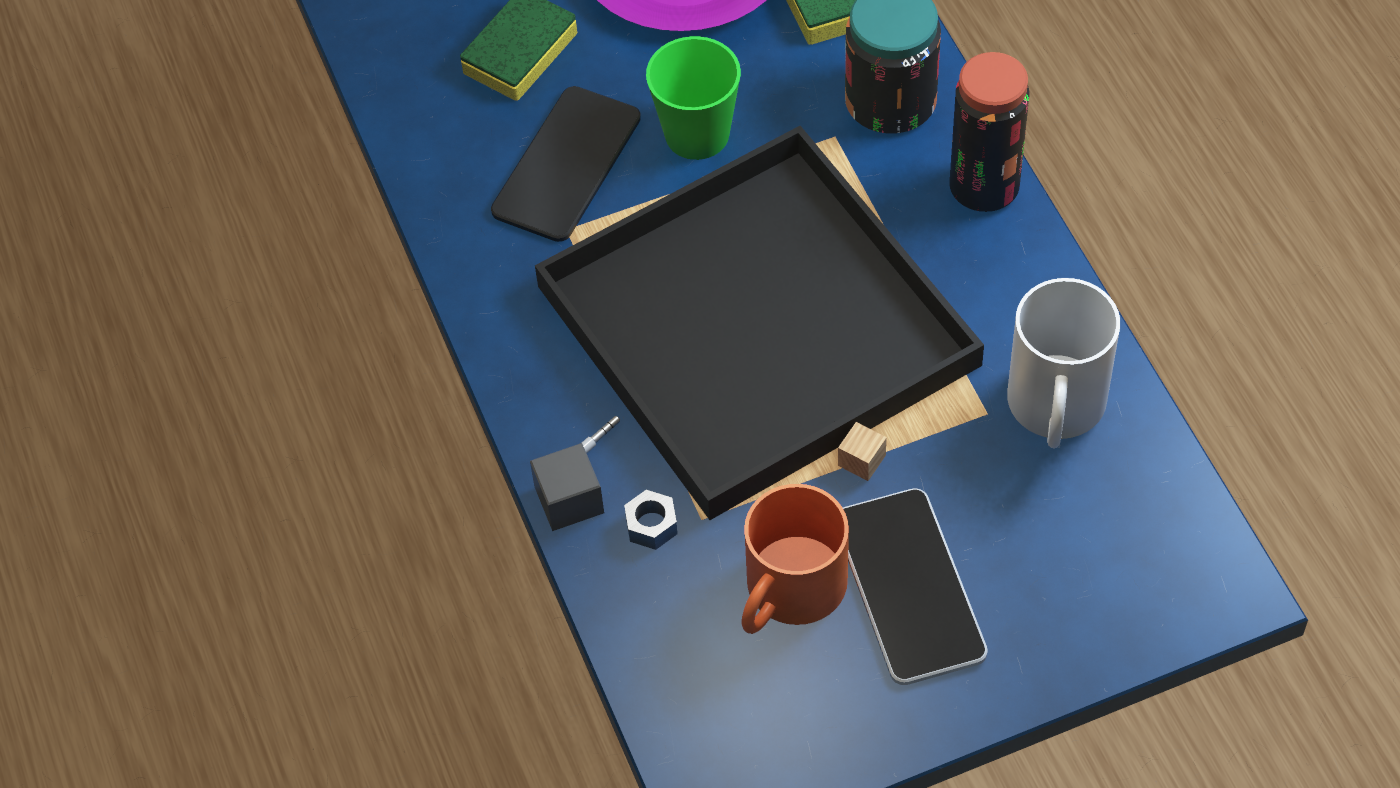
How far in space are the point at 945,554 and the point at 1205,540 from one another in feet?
0.677

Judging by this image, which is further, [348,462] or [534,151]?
[348,462]

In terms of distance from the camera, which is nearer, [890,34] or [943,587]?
[943,587]

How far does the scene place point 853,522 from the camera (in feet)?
6.835

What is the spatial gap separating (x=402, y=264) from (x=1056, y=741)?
996 mm

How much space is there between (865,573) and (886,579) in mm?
17

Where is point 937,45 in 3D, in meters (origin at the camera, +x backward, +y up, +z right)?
(-2.229, 0.296, 0.202)

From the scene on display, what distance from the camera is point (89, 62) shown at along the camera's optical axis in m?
3.412

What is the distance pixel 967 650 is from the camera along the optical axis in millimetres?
2019

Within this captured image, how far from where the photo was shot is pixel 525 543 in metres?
3.003

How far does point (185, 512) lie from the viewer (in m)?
3.043

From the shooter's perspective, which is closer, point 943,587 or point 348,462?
point 943,587

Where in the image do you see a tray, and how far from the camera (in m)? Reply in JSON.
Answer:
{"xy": [757, 319], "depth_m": 2.197}

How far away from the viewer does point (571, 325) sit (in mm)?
2189

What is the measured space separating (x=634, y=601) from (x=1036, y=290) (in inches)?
15.78

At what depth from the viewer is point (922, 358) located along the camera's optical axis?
217.0 cm

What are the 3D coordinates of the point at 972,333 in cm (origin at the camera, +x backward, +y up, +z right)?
(-214.7, 4.9, 22.3)

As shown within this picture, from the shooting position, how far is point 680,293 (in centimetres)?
221.4
